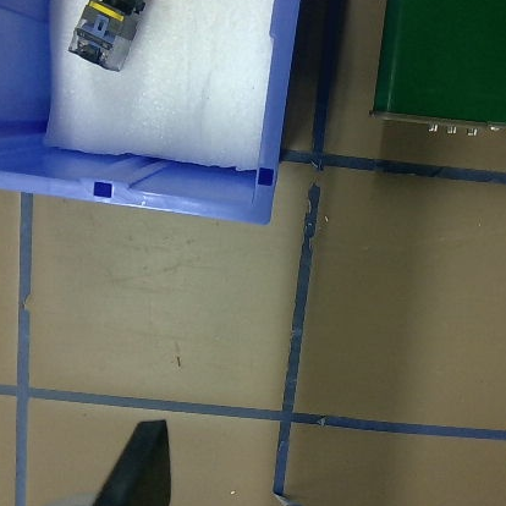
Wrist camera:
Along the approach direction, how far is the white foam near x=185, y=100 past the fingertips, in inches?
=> Approx. 11.3 in.
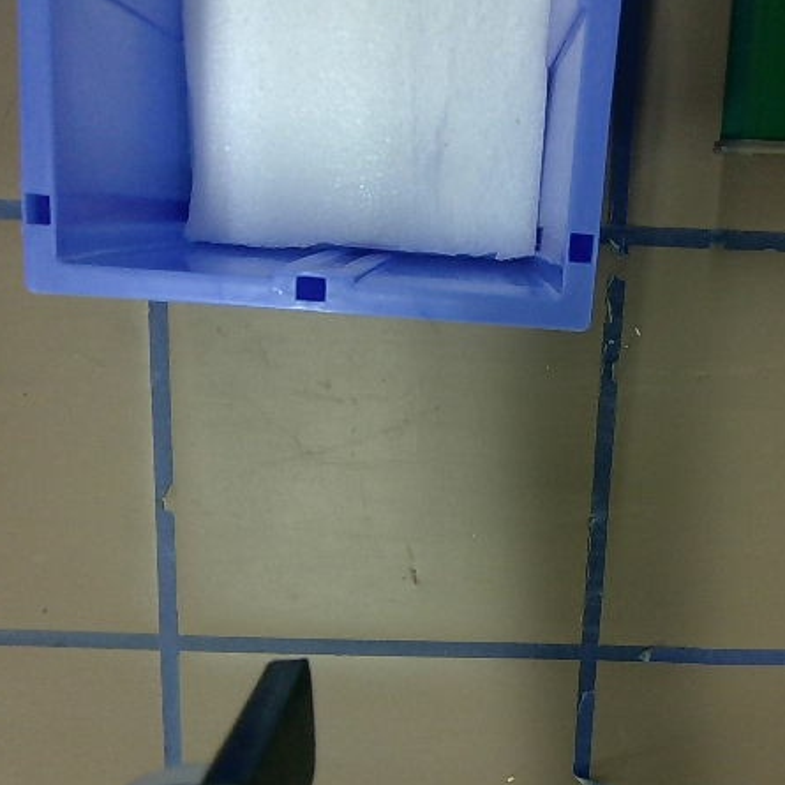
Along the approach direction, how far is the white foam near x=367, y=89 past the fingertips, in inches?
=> Approx. 9.4 in.
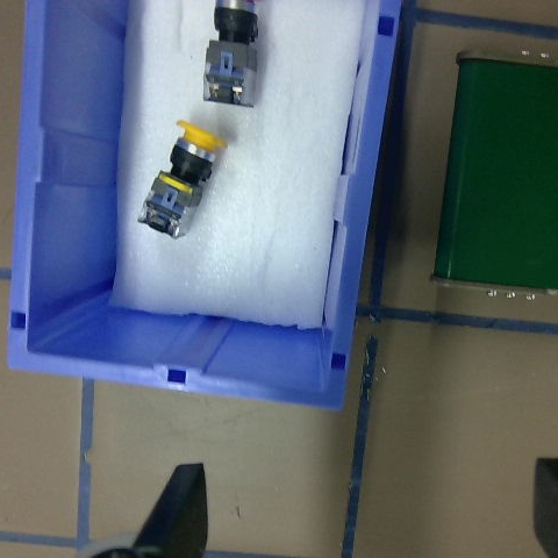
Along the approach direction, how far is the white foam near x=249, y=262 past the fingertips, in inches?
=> Approx. 10.5 in.
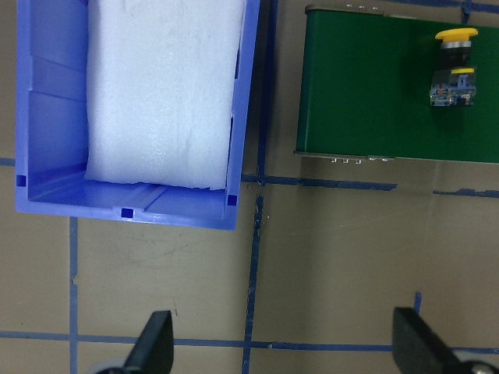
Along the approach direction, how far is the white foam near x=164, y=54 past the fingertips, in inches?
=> Approx. 10.8 in.
